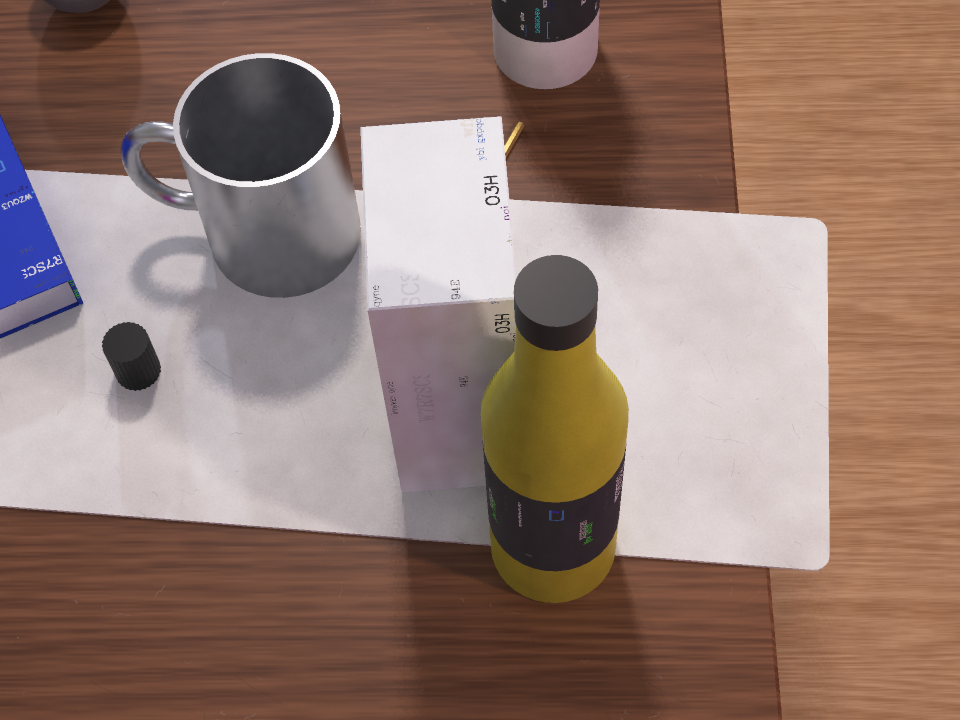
Prompt: Which sits closer to the camera, the box near (438, 288) or the mug near (254, 143), in this frame?
Response: box

Prompt: Which one's further back, the point at (323, 195) or the bottle near (554, 440)?
Response: point at (323, 195)

Prompt: Is distance camera to the point at (629, 385) smaller than 440 millimetres? True or false?
Response: false

